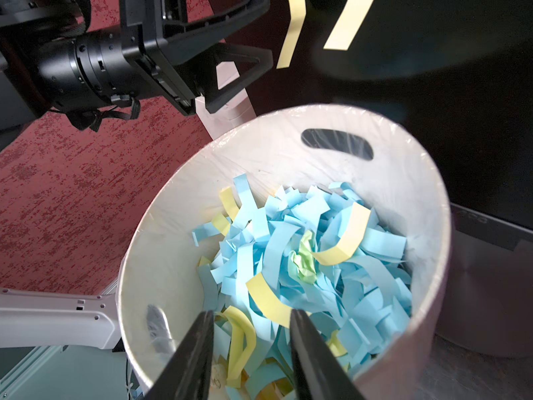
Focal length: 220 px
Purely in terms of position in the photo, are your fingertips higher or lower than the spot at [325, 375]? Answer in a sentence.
The fingertips are higher in the photo.
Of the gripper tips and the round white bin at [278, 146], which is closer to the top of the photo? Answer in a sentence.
The round white bin at [278, 146] is nearer the top of the photo than the gripper tips.
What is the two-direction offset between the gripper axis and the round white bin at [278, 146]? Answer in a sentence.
Translate 3.7 centimetres to the right and 1.1 centimetres up.
